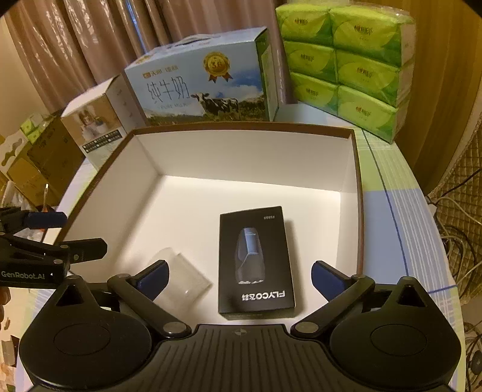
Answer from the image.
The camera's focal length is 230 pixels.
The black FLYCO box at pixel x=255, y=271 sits 23 cm from the camera.
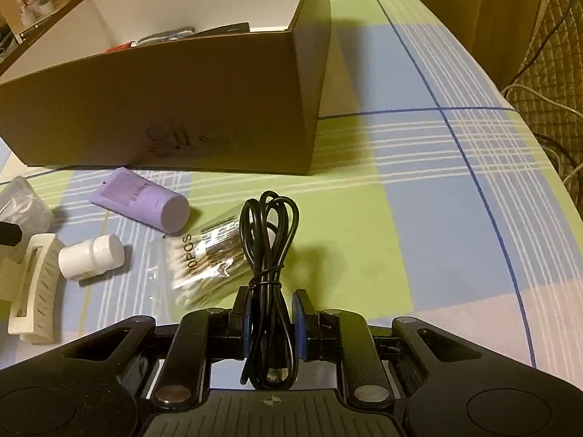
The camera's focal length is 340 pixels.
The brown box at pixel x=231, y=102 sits 20 cm from the camera.
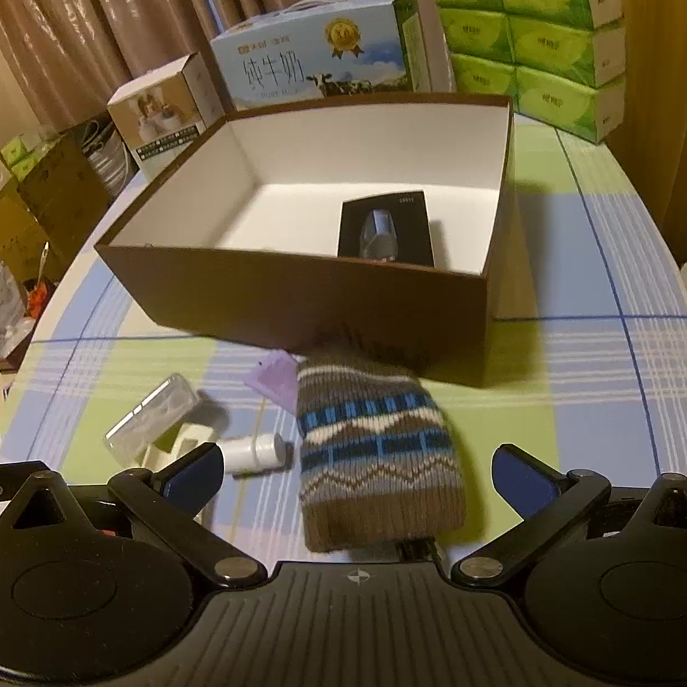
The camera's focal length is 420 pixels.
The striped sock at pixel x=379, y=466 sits 22 cm from the camera.
